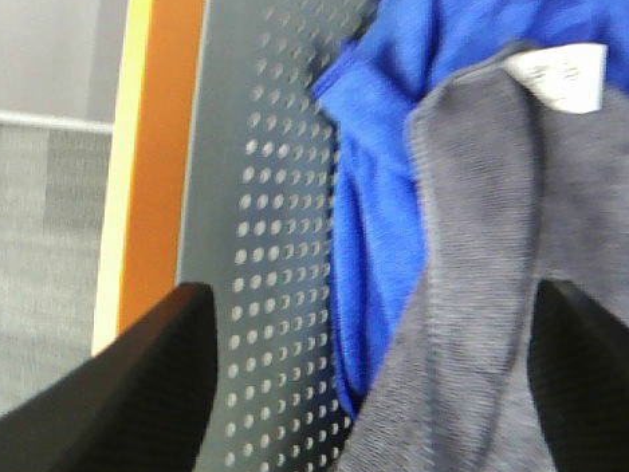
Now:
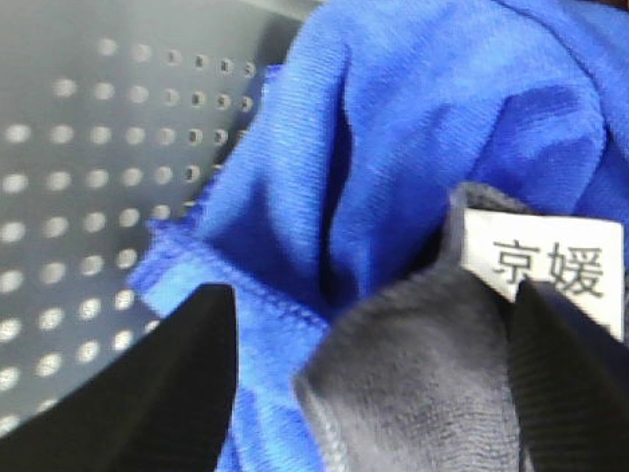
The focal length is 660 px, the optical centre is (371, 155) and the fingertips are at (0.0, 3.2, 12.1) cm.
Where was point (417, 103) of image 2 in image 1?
out of view
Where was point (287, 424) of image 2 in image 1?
[397, 184]
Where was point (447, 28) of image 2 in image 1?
out of view
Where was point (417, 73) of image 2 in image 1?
out of view
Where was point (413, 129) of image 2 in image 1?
[485, 13]
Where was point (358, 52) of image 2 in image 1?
out of view
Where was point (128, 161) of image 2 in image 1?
[315, 21]
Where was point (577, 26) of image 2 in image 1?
out of view
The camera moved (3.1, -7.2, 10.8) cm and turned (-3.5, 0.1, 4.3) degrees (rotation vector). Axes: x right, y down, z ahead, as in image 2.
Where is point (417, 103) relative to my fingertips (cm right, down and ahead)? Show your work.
Same point in image 1: out of view, so can't triangulate
Depth ~ 15.9 cm
Right of the camera = (x - centre x) * depth / focal length = (417 - 371) * 15.9 / 660 = 1.1 cm
Down from the camera = (y - centre y) * depth / focal length = (103 - 155) * 15.9 / 660 = -1.3 cm
Offset = (right, down, depth) - fingertips = (1.1, -1.3, 15.9) - (0.0, 3.2, 12.1) = (1.1, -4.5, 3.8) cm
Would the fingertips close on that exact spot? no
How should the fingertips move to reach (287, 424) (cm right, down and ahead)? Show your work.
Same point in image 1: (397, 184)
Lens distortion: small
With the camera's turn undone = (397, 184) rotated by (3.5, -0.1, -4.3) degrees = (396, 142)
Parallax in y = 142 - 424 = -282 px
Pixels from centre = 142 - 155 = -13 px
Depth = (focal length * move down - pixels from centre * move ahead) / parallax = (660 * (-7.2) - (-13) * 10.8) / (-282) = (-4752 - (-140.4)) / (-282) = -4611.6 / (-282) = 16.4 cm
Right of the camera = (x - centre x) * depth / focal length = (287 - 371) * 16.4 / 660 = -2.1 cm
Down from the camera = (y - centre y) * depth / focal length = (424 - 155) * 16.4 / 660 = 6.7 cm
Offset = (right, down, depth) - fingertips = (-2.1, 6.7, 16.4) - (0.0, 3.2, 12.1) = (-2.1, 3.5, 4.3) cm
Would the fingertips close on that exact spot? no
